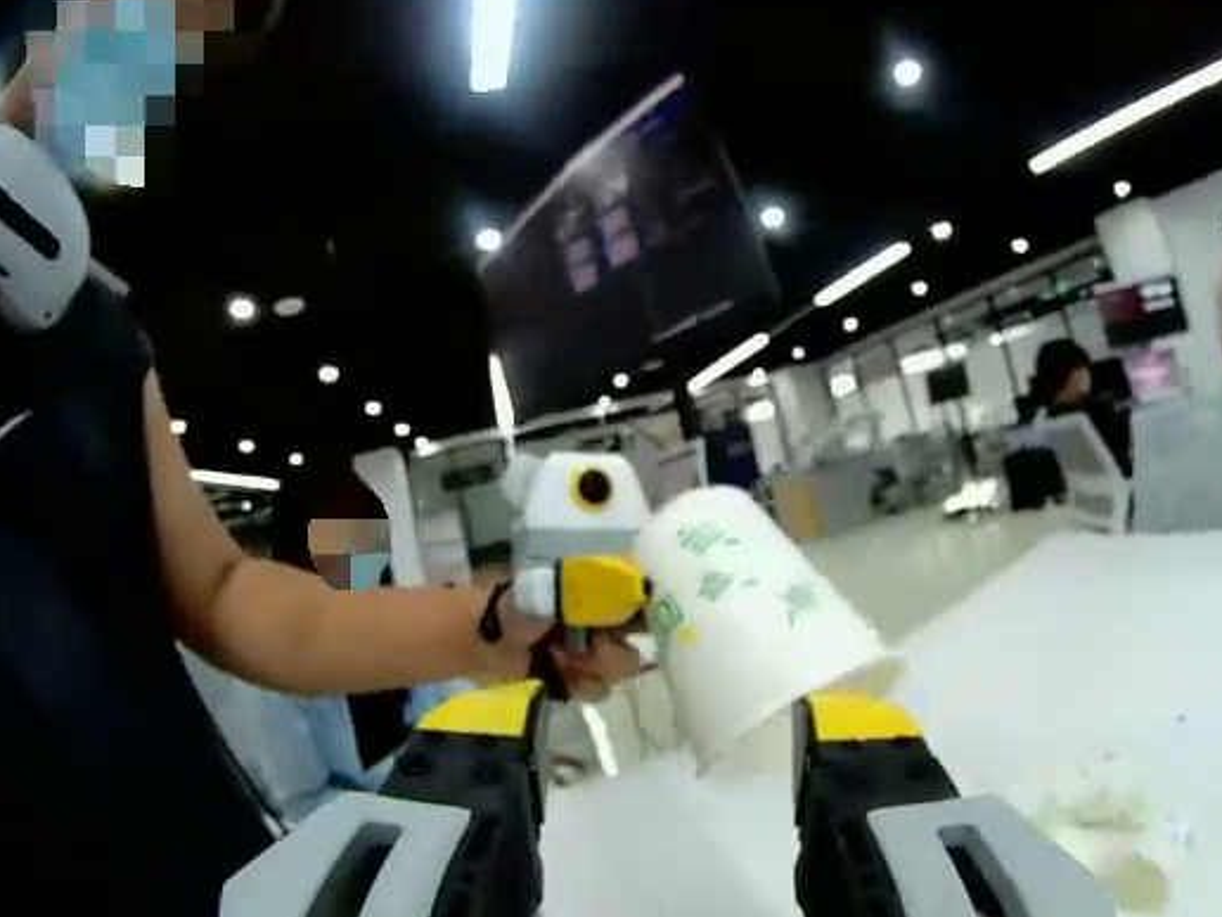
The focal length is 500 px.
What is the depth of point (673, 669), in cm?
14.5
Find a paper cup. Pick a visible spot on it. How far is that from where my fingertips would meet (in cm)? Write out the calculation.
Where the fingertips would meet: at (706, 674), depth ≈ 12.8 cm
Paper cup: at (751, 629), depth ≈ 13.5 cm
Ahead = object depth - fingertip depth = 13.5 - 12.8 = 0.7 cm
Right of the fingertips ≈ 1.3 cm
Down from the fingertips ≈ -1.1 cm
Straight-line distance = √(ahead² + right² + down²) = √(0.7² + 1.3² + (-1.1)²) = 1.8 cm
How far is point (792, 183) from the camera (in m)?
2.970
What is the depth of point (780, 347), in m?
6.034
